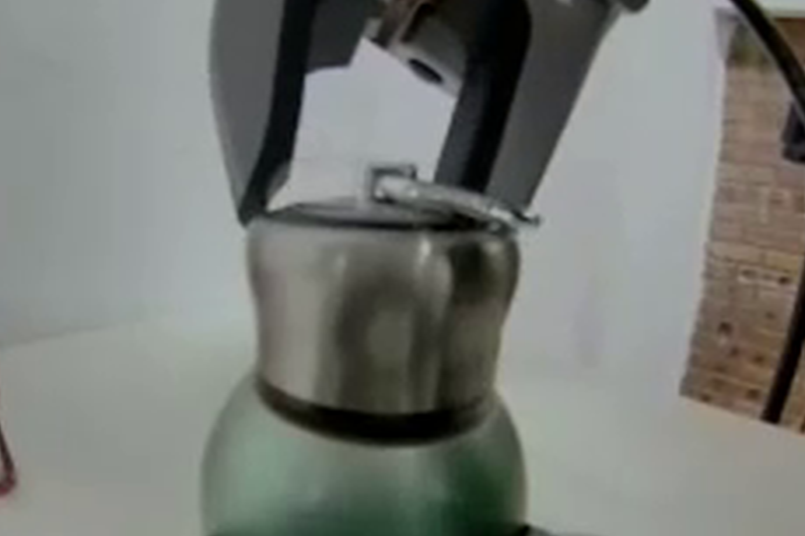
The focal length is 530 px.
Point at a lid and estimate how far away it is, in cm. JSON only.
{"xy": [386, 296], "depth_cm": 7.4}
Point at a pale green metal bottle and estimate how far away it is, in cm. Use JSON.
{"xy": [362, 464], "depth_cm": 7.7}
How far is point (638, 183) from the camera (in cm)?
107.8
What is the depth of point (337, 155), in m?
0.551
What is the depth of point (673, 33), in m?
1.079
